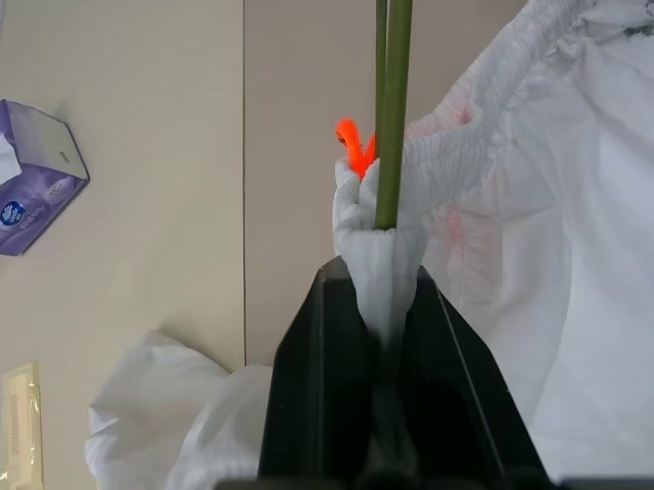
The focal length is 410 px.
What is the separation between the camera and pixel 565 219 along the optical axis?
18.8 centimetres

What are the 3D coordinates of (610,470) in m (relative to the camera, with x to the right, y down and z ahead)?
(0.124, 0.098, 0.173)

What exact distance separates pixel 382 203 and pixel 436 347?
0.02 m

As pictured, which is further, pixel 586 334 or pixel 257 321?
pixel 257 321

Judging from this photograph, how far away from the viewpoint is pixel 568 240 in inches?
7.33

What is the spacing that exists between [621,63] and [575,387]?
0.488ft

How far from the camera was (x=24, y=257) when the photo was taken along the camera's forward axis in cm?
40.4

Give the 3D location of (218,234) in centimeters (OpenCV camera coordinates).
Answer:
(-8.1, -0.9, 30.2)

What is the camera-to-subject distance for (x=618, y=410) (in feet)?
0.58

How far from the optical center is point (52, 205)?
378mm

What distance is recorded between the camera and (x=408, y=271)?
0.07 meters

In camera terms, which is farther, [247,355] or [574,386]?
[247,355]

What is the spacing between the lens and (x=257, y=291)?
0.911 feet

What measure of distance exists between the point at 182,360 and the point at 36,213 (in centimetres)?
23.3

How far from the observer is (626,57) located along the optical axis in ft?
0.59

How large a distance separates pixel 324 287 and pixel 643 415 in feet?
0.61

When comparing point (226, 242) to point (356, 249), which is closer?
point (356, 249)

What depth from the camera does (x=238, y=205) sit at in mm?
299

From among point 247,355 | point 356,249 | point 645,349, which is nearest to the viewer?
point 356,249

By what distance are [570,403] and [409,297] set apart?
0.15 m

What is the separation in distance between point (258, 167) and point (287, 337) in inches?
9.78

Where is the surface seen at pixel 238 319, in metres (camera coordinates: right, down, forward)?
(-0.061, 0.051, 0.279)

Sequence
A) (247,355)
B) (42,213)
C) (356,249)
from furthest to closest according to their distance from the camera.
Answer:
1. (42,213)
2. (247,355)
3. (356,249)
